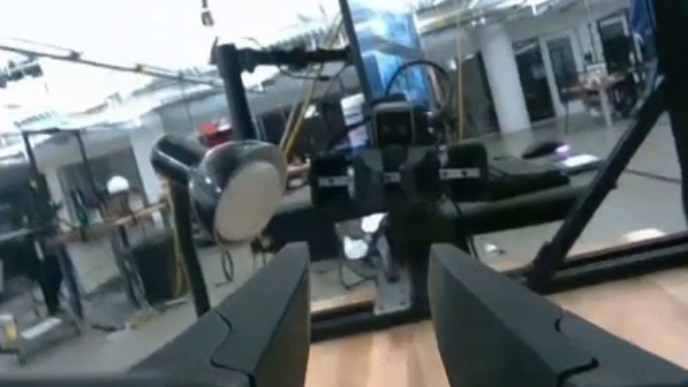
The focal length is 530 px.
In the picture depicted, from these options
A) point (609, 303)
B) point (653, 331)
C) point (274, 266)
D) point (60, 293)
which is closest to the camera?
point (274, 266)

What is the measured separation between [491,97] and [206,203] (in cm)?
420.1

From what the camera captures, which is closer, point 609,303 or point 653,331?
point 653,331

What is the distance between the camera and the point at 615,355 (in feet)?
0.211

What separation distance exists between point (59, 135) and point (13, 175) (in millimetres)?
494

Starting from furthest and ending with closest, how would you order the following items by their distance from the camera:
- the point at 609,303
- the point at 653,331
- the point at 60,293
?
1. the point at 60,293
2. the point at 609,303
3. the point at 653,331

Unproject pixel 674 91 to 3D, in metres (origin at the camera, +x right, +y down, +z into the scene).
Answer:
(0.406, -0.126, 0.653)

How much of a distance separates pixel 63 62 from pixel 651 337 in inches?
192.23

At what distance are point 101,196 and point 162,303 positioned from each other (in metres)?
1.175

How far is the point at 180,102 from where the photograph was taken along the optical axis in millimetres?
4575

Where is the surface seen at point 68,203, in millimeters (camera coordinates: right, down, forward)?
(-2377, 82, 4416)

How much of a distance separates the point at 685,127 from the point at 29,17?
4.778 metres

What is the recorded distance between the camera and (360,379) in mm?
592

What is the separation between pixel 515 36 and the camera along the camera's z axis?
4420 millimetres

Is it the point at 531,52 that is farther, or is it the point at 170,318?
the point at 531,52

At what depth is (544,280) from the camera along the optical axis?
697mm

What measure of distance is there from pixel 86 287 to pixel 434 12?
368.7 centimetres

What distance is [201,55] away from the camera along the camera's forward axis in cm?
453.3

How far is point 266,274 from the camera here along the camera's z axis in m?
0.090

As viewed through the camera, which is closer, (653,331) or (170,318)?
(653,331)

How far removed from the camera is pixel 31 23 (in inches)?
163.51

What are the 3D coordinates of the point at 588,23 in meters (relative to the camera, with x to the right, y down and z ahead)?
(2.036, -1.424, 4.387)

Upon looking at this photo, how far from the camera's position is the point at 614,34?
4373 mm
